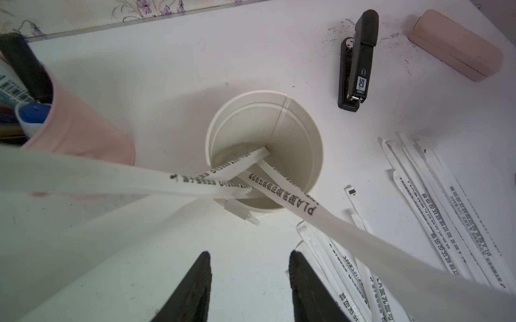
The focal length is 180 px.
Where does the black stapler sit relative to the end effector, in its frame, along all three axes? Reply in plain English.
About 162 mm to the right, 103 mm up and 265 mm forward.
